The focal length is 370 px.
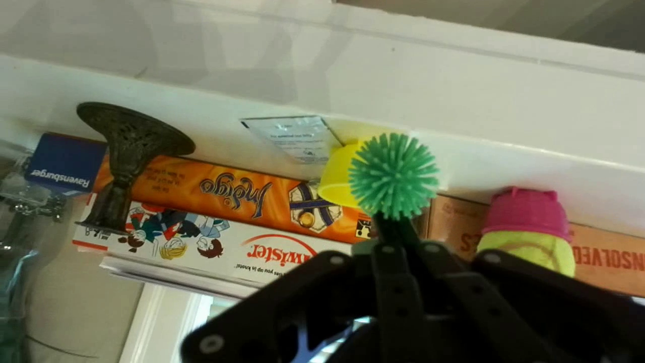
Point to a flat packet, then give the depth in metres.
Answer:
(297,138), 0.258 metres

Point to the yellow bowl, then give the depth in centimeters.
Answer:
(337,176), 24.4 centimeters

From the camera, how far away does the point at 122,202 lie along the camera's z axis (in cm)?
29.6

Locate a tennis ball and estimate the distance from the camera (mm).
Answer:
[529,247], 251 mm

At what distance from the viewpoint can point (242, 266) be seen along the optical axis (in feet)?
1.082

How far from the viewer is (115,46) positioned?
0.795 ft

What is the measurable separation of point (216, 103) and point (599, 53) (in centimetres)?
25.3

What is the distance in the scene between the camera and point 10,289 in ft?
1.788

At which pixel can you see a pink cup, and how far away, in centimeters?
(526,214), 26.2 centimeters

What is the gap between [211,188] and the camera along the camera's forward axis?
14.06 inches

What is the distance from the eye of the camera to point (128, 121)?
28.5 centimetres

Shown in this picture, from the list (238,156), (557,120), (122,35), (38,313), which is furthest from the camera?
(38,313)

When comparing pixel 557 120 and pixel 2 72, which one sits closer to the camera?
pixel 557 120

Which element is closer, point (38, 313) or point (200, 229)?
point (200, 229)

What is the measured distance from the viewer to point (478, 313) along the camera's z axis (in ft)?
0.291

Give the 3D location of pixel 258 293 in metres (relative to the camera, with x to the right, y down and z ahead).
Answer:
(-0.019, 0.031, 0.103)

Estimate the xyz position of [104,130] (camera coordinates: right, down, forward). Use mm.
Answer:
(-178, -43, 297)

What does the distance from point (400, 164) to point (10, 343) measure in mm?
664

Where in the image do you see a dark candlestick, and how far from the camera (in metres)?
(126, 157), 0.299 metres

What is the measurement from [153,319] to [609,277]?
601mm

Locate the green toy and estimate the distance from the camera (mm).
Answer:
(394,175), 150 mm

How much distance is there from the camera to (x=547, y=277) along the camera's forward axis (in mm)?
110

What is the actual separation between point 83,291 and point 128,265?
1.153 ft
